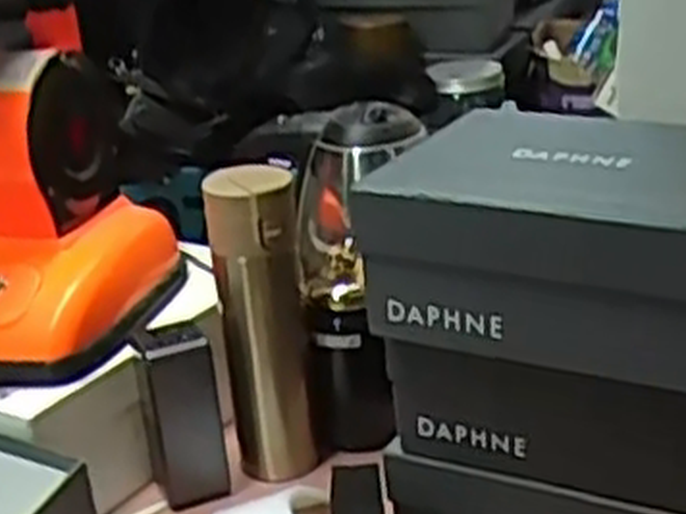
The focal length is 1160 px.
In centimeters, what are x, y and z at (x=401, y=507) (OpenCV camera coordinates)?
(3.8, 16.3, 74.9)

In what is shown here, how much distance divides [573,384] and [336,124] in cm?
42.8

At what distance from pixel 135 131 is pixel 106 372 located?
37.8 centimetres

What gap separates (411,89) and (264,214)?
18.08 inches

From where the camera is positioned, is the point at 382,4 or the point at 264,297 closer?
the point at 264,297

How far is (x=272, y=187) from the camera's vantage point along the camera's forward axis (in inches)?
31.38

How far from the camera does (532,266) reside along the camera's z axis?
1.948 ft

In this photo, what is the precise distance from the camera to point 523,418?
666 millimetres

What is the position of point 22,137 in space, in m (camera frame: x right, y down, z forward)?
(-0.226, -0.084, 0.838)

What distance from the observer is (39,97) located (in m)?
0.851

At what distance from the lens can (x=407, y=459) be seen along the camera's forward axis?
0.736 meters

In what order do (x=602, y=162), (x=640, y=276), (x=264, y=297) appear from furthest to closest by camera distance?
(x=264, y=297) → (x=602, y=162) → (x=640, y=276)

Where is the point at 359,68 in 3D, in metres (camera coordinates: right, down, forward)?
(0.018, -0.195, 1.205)

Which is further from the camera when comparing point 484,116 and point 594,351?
point 484,116

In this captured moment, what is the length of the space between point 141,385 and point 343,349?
0.150 m

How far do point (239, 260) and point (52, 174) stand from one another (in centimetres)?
16.0

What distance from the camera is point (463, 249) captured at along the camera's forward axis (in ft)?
2.014

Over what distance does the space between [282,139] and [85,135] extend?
18.2cm

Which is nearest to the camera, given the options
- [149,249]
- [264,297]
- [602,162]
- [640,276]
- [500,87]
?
[640,276]

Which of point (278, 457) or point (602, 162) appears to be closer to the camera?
point (602, 162)

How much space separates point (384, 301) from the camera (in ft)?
2.192

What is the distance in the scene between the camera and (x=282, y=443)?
2.900 feet

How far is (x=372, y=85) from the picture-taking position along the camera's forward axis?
4.049 ft
